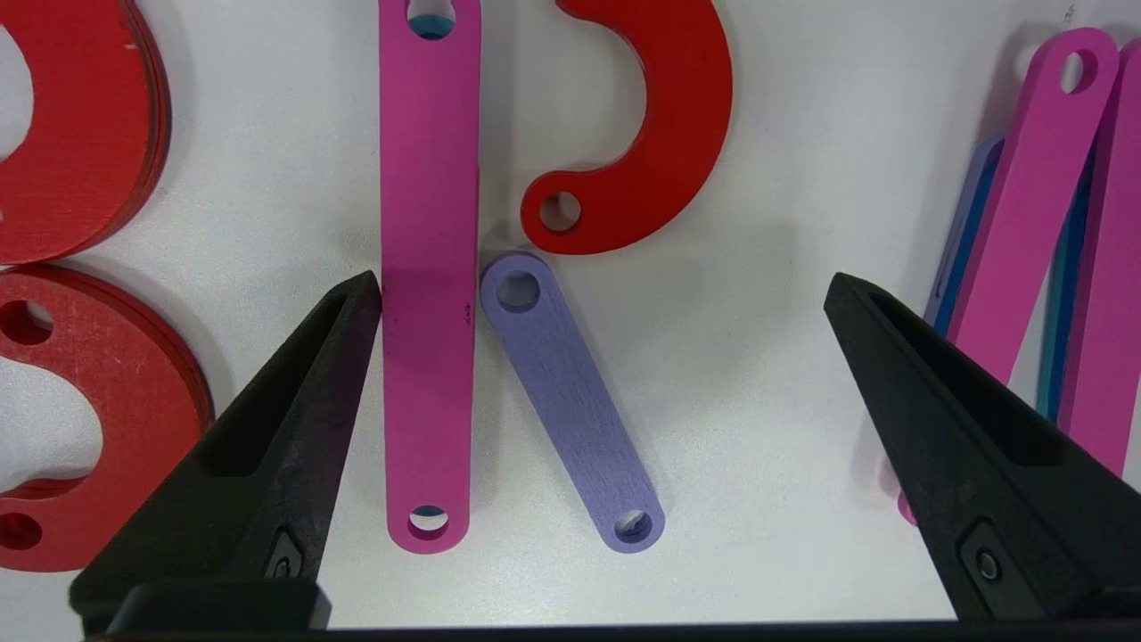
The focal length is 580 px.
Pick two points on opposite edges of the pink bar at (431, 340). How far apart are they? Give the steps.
True size ≈ 11.5 cm
Endpoints: (430, 40), (433, 552)
Size in the image = √((433 − 430)² + (552 − 40)²) = 512 px
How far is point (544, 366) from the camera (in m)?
0.14
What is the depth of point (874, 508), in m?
0.17
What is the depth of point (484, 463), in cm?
14.8
